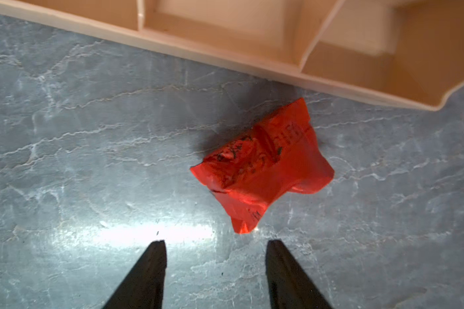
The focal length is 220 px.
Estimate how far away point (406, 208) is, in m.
0.183
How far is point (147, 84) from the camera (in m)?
0.153
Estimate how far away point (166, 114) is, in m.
0.157
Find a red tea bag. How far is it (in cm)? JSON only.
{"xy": [273, 161], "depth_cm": 12.8}
